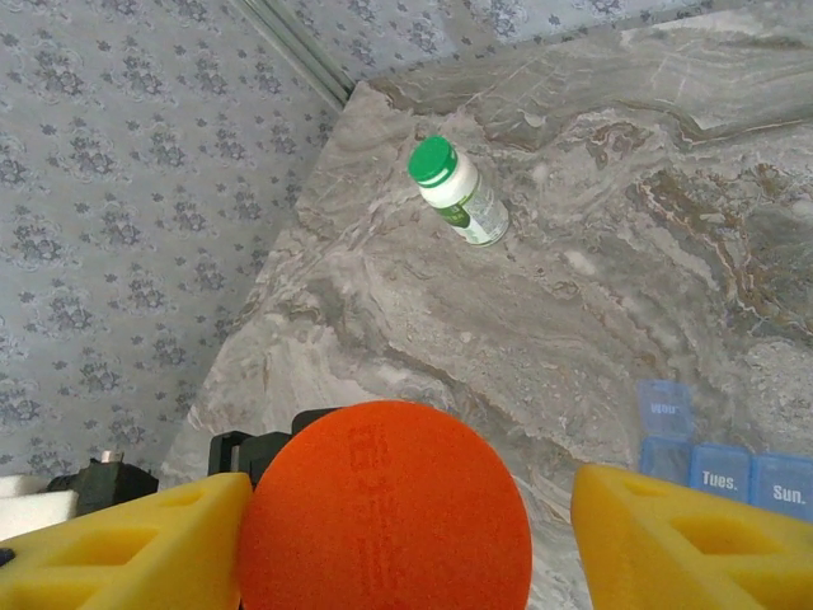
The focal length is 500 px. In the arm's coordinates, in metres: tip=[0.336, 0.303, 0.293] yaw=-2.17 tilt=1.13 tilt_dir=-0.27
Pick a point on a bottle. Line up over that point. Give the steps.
Bottle: pixel (452, 187)
Going straight down, the gripper lands at: (413, 493)
Error right in the image ≈ -0.073 m (measured in the arm's xy plane; from this camera angle, the point appears right of the landing spot)
Error up in the image ≈ 0.281 m
Image right, in the arm's axes = (cos(yaw), sin(yaw)) = (cos(-2.17), sin(-2.17)) = (-0.564, -0.826)
Image up, in the arm's axes = (-sin(yaw), cos(yaw)) = (0.826, -0.564)
Move = error right · image right + error up · image up = -0.073 · (-0.564, -0.826) + 0.281 · (0.826, -0.564) = (0.273, -0.098) m
New position = tip + move = (0.336, 0.303) + (0.273, -0.098) = (0.609, 0.205) m
Distance to move = √(0.273² + (-0.098)²) = 0.290 m
Already lined up (within 0.02 m)? 0.290 ≥ 0.02, so no
